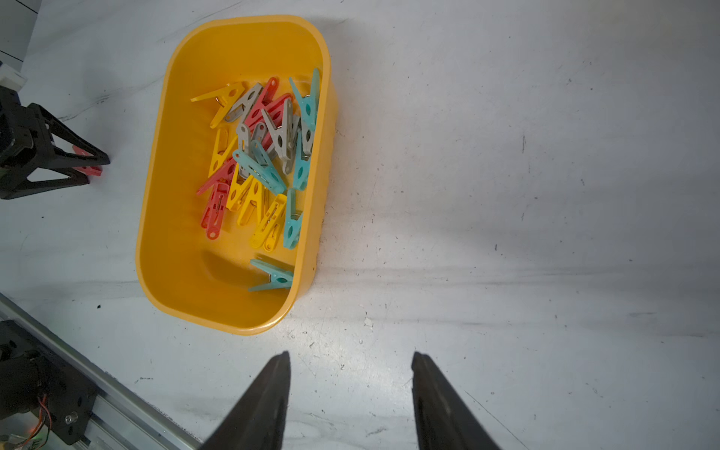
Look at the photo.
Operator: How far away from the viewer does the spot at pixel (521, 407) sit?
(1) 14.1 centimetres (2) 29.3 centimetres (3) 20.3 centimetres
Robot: (3)
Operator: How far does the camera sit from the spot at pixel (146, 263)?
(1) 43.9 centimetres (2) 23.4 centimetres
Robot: (2)
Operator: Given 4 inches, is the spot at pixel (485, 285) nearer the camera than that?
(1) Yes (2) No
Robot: (2)
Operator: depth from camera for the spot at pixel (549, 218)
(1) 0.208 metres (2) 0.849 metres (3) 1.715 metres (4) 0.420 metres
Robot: (1)
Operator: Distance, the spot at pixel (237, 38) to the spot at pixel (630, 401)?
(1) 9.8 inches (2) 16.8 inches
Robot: (2)
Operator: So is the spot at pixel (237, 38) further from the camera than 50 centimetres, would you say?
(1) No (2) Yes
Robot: (1)
